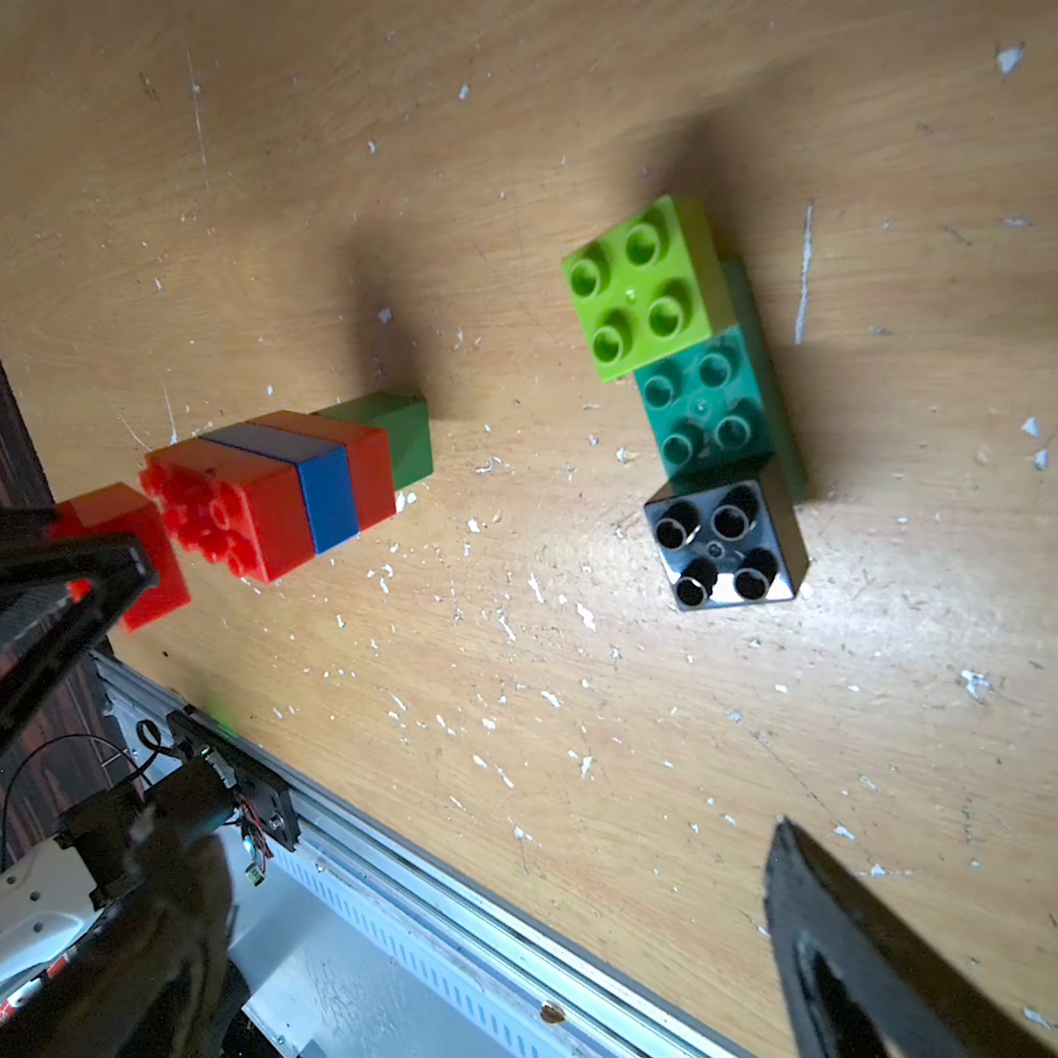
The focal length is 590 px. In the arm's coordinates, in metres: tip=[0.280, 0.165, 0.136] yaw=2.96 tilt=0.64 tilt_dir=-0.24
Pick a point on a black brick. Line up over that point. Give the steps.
Black brick: at (723, 546)
Where the gripper would land: (687, 609)
Offset right in the image ≈ 0.006 m
Offset up in the image ≈ 0.018 m
Image right, in the arm's axes = (cos(yaw), sin(yaw)) = (cos(2.96), sin(2.96)) = (-0.984, 0.181)
Image up, in the arm's axes = (-sin(yaw), cos(yaw)) = (-0.181, -0.984)
Move = offset right * image right + offset up * image up = 0.006 * (-0.984, 0.181) + 0.018 * (-0.181, -0.984) = (-0.009, -0.017) m
Goal = tip + move = (0.280, 0.165) + (-0.009, -0.017) = (0.271, 0.148) m
Length of the move = sqrt((-0.009)^2 + (-0.017)^2) = 0.019 m
Lined up before the move (within 0.02 m)? 0.019 < 0.02, so yes
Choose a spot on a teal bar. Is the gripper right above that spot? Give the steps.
Teal bar: at (718, 402)
Where the gripper would land: (687, 609)
Offset right in the image ≈ -0.006 m, after correcting for the viewing angle (in raw pixels, the point is right of the landing spot)
Offset up in the image ≈ 0.048 m
Image right, in the arm's axes = (cos(yaw), sin(yaw)) = (cos(2.96), sin(2.96)) = (-0.984, 0.181)
Image up, in the arm's axes = (-sin(yaw), cos(yaw)) = (-0.181, -0.984)
Move = offset right * image right + offset up * image up = -0.006 * (-0.984, 0.181) + 0.048 * (-0.181, -0.984) = (-0.003, -0.048) m
Goal = tip + move = (0.280, 0.165) + (-0.003, -0.048) = (0.277, 0.117) m
Length of the move = sqrt((-0.003)^2 + (-0.048)^2) = 0.048 m
Lined up (within 0.02 m)? 0.048 >= 0.02, so no
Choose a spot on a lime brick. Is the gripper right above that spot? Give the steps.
Lime brick: at (643, 283)
Where the gripper would land: (687, 609)
Offset right in the image ≈ -0.022 m
Offset up in the image ≈ 0.075 m
Image right, in the arm's axes = (cos(yaw), sin(yaw)) = (cos(2.96), sin(2.96)) = (-0.984, 0.181)
Image up, in the arm's axes = (-sin(yaw), cos(yaw)) = (-0.181, -0.984)
Move = offset right * image right + offset up * image up = -0.022 * (-0.984, 0.181) + 0.075 * (-0.181, -0.984) = (0.008, -0.078) m
Goal = tip + move = (0.280, 0.165) + (0.008, -0.078) = (0.288, 0.087) m
Length of the move = sqrt(0.008^2 + (-0.078)^2) = 0.078 m
Lined up (within 0.02 m)? 0.078 >= 0.02, so no
